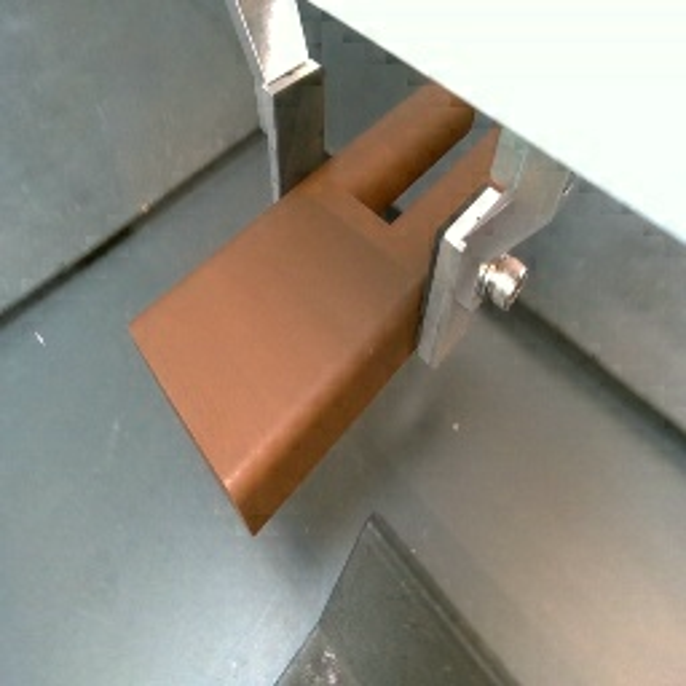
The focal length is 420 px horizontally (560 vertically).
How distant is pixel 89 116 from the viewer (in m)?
0.243

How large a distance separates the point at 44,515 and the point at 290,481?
0.427ft

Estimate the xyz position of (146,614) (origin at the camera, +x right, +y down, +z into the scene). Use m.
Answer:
(-0.073, 0.078, 0.162)

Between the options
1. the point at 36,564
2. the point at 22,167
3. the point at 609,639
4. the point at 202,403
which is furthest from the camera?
the point at 22,167

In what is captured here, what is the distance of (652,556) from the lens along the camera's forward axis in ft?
0.534

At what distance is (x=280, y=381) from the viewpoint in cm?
12.1

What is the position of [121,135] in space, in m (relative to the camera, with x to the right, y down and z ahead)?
(-0.129, -0.096, 0.252)

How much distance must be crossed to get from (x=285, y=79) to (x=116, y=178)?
15.3 cm

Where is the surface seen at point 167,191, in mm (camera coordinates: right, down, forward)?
(-107, -74, 266)

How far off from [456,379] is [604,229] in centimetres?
8.4

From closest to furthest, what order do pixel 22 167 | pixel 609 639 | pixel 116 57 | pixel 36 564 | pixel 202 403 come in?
1. pixel 202 403
2. pixel 609 639
3. pixel 36 564
4. pixel 22 167
5. pixel 116 57

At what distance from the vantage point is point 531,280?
20.7 centimetres

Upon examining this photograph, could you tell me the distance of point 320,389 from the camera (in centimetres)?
12.1

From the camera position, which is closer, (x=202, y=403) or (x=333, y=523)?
(x=202, y=403)

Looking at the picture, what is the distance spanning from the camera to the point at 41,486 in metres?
0.188

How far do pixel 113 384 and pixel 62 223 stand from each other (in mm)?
85

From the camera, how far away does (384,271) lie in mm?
139

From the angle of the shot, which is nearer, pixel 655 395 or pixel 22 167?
pixel 655 395

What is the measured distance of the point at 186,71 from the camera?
26.8 centimetres

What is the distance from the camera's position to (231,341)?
0.127 m

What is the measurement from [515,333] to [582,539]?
0.260 ft

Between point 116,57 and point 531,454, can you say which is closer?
point 531,454

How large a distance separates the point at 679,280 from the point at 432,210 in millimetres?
114
